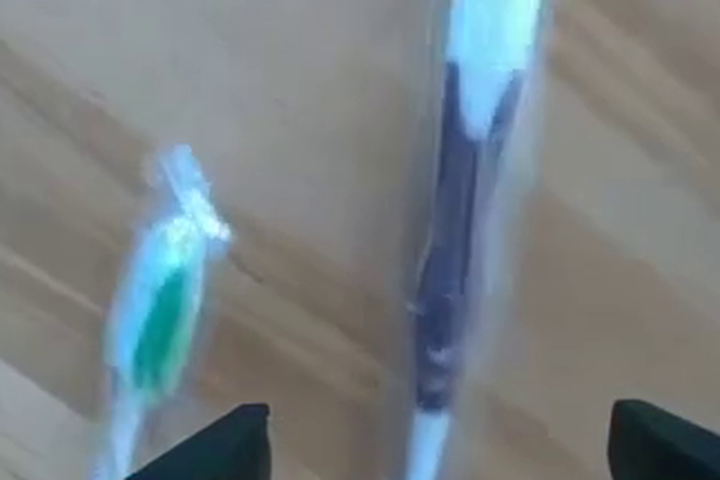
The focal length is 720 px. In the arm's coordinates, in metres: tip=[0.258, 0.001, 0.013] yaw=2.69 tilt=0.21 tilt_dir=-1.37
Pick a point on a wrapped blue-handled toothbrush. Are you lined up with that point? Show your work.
Wrapped blue-handled toothbrush: pixel (442, 284)
Going straight down, the gripper lands at: (459, 376)
Offset right in the image ≈ -0.004 m
Offset up in the image ≈ 0.017 m
Image right, in the arm's axes = (cos(yaw), sin(yaw)) = (cos(2.69), sin(2.69)) = (-0.900, 0.436)
Image up, in the arm's axes = (-sin(yaw), cos(yaw)) = (-0.436, -0.900)
Move = offset right * image right + offset up * image up = -0.004 * (-0.900, 0.436) + 0.017 * (-0.436, -0.900) = (-0.004, -0.017) m
New position = tip + move = (0.258, 0.001) + (-0.004, -0.017) = (0.254, -0.016) m
Length of the move = sqrt((-0.004)^2 + (-0.017)^2) = 0.017 m
Lined up (within 0.02 m)? 0.017 < 0.02, so yes
